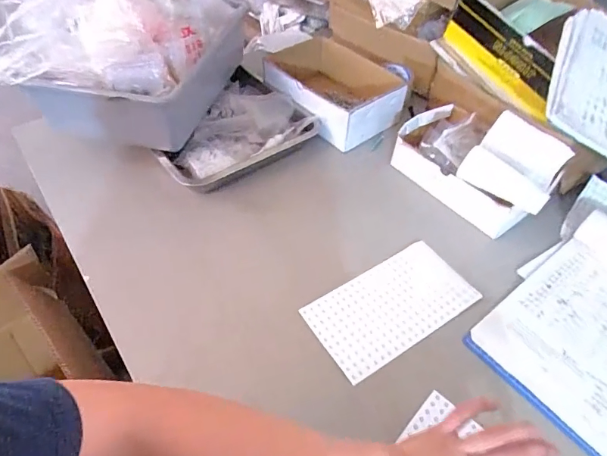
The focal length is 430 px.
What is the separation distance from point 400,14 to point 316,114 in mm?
273

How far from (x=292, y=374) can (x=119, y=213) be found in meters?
0.45

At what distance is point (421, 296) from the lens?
0.61 metres

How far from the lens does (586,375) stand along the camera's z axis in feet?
1.74

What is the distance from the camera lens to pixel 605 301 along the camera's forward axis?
599 mm

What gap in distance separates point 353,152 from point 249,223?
0.24m

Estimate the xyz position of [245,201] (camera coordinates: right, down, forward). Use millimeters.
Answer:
(-104, -47, 765)

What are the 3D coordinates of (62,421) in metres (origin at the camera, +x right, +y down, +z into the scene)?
(-0.152, 0.122, 0.267)

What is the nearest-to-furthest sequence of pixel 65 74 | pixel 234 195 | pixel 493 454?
pixel 493 454
pixel 65 74
pixel 234 195

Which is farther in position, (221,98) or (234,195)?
(221,98)

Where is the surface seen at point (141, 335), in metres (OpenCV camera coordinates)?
(-0.314, 0.208, 0.826)

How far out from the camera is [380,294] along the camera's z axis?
0.61 m

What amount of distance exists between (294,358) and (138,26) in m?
0.63

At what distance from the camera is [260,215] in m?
0.77

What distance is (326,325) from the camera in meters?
0.57

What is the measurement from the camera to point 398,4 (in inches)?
33.03

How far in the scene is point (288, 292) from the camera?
808mm

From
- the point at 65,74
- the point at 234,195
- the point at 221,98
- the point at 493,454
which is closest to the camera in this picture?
the point at 493,454

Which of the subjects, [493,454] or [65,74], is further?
[65,74]

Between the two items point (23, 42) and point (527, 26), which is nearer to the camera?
point (23, 42)

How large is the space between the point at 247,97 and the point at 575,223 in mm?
617

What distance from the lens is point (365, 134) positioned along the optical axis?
0.82 meters

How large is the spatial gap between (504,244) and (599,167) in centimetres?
24.1
